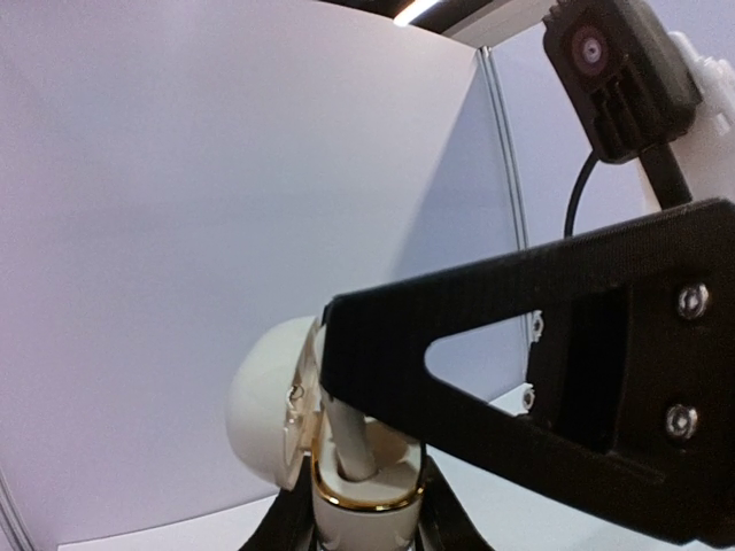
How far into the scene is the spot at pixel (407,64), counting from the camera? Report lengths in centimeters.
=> Its depth is about 80.4 cm.
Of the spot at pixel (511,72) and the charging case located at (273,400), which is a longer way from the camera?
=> It would be the spot at pixel (511,72).
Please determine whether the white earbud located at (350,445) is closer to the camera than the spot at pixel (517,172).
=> yes
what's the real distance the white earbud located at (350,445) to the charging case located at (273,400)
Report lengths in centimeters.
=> About 1.6 cm, straight-line.
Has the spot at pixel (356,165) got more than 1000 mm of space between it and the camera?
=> no
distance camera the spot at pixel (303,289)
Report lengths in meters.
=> 0.657 m.
